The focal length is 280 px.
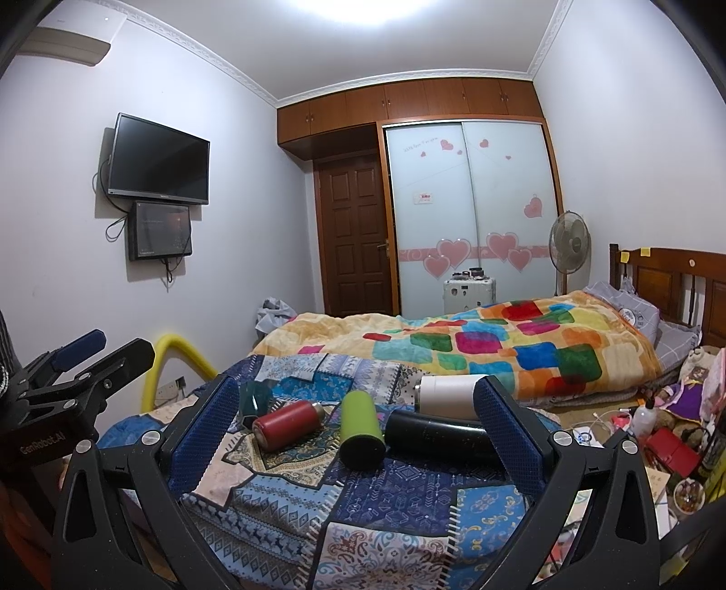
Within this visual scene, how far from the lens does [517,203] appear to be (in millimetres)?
1947

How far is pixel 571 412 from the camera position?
606mm

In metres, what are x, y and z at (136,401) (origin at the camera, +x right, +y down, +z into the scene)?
(-1.086, 0.497, 1.012)

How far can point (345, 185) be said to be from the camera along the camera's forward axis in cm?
295.1

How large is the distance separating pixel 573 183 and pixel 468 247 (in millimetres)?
1079

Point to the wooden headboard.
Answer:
(672,282)

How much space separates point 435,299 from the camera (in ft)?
7.580

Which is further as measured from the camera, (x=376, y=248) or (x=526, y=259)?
(x=376, y=248)

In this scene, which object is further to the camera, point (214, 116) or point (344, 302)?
point (344, 302)

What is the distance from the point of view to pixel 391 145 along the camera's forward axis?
2174mm

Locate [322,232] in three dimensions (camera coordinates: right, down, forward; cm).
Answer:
(-37.3, -78.8, 312.8)

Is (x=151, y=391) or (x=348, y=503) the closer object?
(x=348, y=503)

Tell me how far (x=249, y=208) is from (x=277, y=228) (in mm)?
443

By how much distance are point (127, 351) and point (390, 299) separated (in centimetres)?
295.2

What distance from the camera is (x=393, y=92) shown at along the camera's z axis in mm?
2015

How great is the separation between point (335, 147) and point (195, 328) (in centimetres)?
228.4

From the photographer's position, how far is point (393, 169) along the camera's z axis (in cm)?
221.2

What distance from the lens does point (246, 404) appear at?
47.5cm
